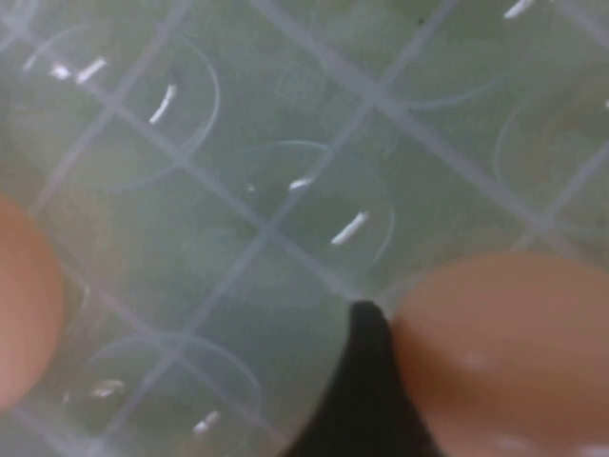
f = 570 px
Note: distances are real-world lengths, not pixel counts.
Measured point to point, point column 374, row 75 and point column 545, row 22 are 1.5 inches apart.
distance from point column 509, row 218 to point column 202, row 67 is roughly 3.2 inches
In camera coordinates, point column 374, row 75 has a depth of 5.2 inches.
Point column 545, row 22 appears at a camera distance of 5.0 inches.
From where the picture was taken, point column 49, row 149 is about 5.8 inches away.
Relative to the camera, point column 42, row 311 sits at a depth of 5.0 inches.
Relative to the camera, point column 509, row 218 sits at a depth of 5.3 inches.
